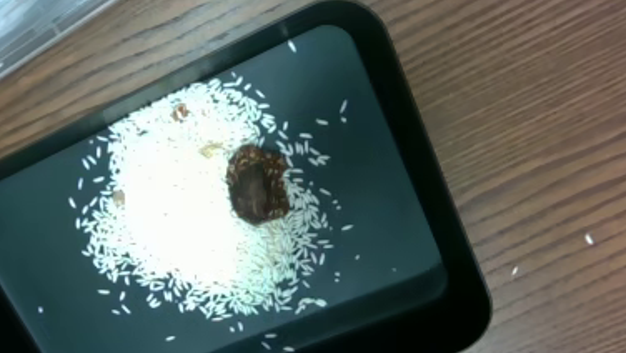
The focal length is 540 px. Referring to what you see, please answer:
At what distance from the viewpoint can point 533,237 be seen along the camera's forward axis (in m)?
0.318

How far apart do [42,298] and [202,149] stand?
0.459 ft

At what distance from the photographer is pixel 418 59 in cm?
29.1

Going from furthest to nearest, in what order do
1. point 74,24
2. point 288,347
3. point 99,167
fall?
point 288,347
point 99,167
point 74,24

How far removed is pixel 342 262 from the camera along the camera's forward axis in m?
0.313

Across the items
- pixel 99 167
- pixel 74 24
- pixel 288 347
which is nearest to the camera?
pixel 74 24

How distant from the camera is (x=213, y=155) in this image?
0.294 metres

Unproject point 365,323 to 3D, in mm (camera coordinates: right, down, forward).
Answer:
(30, 87, 322)

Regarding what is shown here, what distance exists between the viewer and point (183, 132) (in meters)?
0.290

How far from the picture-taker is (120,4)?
27.5 centimetres

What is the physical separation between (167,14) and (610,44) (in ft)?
0.737

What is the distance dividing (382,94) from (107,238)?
175 mm

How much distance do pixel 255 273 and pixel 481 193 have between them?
0.133m

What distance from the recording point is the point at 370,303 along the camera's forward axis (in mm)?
320

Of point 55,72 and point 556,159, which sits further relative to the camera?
point 556,159

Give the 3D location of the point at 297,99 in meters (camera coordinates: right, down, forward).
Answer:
(-0.009, -0.041, 0.290)

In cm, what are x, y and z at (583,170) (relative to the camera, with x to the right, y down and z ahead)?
(14.2, -0.3, 31.1)

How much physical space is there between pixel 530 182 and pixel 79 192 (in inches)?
9.85

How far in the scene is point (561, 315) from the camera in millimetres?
331

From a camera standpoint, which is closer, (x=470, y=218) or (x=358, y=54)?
(x=358, y=54)

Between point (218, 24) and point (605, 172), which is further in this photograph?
point (605, 172)

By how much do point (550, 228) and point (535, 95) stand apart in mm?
75

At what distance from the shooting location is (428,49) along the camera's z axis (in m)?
0.291
